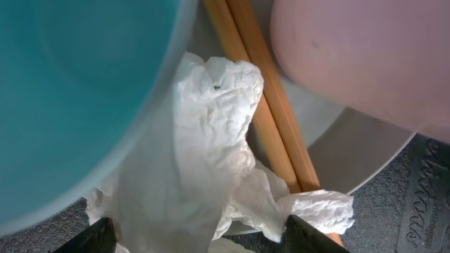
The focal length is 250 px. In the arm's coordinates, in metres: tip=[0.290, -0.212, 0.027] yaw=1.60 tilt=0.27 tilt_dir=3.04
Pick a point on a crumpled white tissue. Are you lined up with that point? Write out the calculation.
Crumpled white tissue: at (194, 164)
Where the gripper would land: (199, 229)
Gap right in the picture ≈ -0.002 m
Gap up in the picture ≈ 0.026 m
Picture right, in the arm's axes = (cos(yaw), sin(yaw)) = (cos(1.60), sin(1.60)) = (-0.029, 1.000)
Picture up, in the arm's axes = (-sin(yaw), cos(yaw)) = (-1.000, -0.029)
Move = gap right × picture right + gap up × picture up = -0.002 × (-0.029, 1.000) + 0.026 × (-1.000, -0.029) = (-0.026, -0.003) m
Goal = tip + move = (0.290, -0.212) + (-0.026, -0.003) = (0.264, -0.215) m
Distance to move = √((-0.026)² + (-0.003)²) = 0.026 m
Lined up (within 0.02 m)? 0.026 ≥ 0.02, so no
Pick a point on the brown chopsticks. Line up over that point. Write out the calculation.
Brown chopsticks: at (271, 116)
Where the gripper would land: (199, 229)
Gap right in the picture ≈ 0.029 m
Gap up in the picture ≈ 0.041 m
Picture right, in the arm's axes = (cos(yaw), sin(yaw)) = (cos(1.60), sin(1.60)) = (-0.029, 1.000)
Picture up, in the arm's axes = (-sin(yaw), cos(yaw)) = (-1.000, -0.029)
Move = gap right × picture right + gap up × picture up = 0.029 × (-0.029, 1.000) + 0.041 × (-1.000, -0.029) = (-0.042, 0.028) m
Goal = tip + move = (0.290, -0.212) + (-0.042, 0.028) = (0.248, -0.184) m
Distance to move = √((-0.042)² + 0.028²) = 0.050 m
Lined up already (within 0.02 m)? 0.050 ≥ 0.02, so no
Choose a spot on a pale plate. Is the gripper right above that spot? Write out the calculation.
Pale plate: at (357, 156)
Where the gripper would land: (199, 229)
Gap right in the picture ≈ 0.074 m
Gap up in the picture ≈ 0.022 m
Picture right, in the arm's axes = (cos(yaw), sin(yaw)) = (cos(1.60), sin(1.60)) = (-0.029, 1.000)
Picture up, in the arm's axes = (-sin(yaw), cos(yaw)) = (-1.000, -0.029)
Move = gap right × picture right + gap up × picture up = 0.074 × (-0.029, 1.000) + 0.022 × (-1.000, -0.029) = (-0.024, 0.073) m
Goal = tip + move = (0.290, -0.212) + (-0.024, 0.073) = (0.266, -0.139) m
Distance to move = √((-0.024)² + 0.073²) = 0.077 m
Lined up (within 0.02 m)? 0.077 ≥ 0.02, so no
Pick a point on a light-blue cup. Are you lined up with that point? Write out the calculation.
Light-blue cup: at (39, 102)
Where the gripper would land: (199, 229)
Gap right in the picture ≈ -0.071 m
Gap up in the picture ≈ 0.046 m
Picture right, in the arm's axes = (cos(yaw), sin(yaw)) = (cos(1.60), sin(1.60)) = (-0.029, 1.000)
Picture up, in the arm's axes = (-sin(yaw), cos(yaw)) = (-1.000, -0.029)
Move = gap right × picture right + gap up × picture up = -0.071 × (-0.029, 1.000) + 0.046 × (-1.000, -0.029) = (-0.044, -0.072) m
Goal = tip + move = (0.290, -0.212) + (-0.044, -0.072) = (0.246, -0.284) m
Distance to move = √((-0.044)² + (-0.072)²) = 0.084 m
Lined up (within 0.02 m)? 0.084 ≥ 0.02, so no
